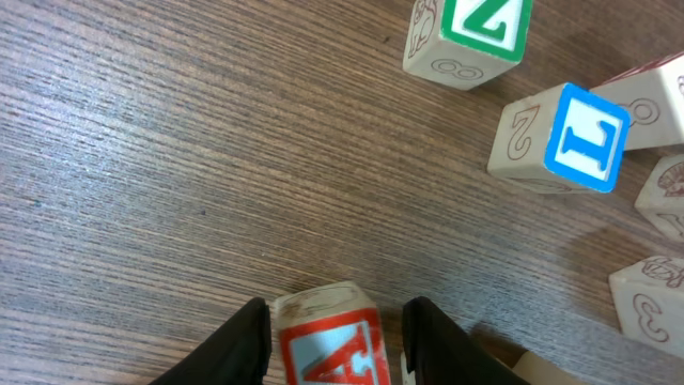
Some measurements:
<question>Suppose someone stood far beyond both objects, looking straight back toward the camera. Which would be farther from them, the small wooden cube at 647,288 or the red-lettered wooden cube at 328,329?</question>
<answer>the red-lettered wooden cube</answer>
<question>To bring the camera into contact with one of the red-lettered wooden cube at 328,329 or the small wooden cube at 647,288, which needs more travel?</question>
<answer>the small wooden cube</answer>
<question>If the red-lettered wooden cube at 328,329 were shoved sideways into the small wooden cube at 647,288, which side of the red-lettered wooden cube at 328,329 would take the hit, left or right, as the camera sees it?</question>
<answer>right</answer>
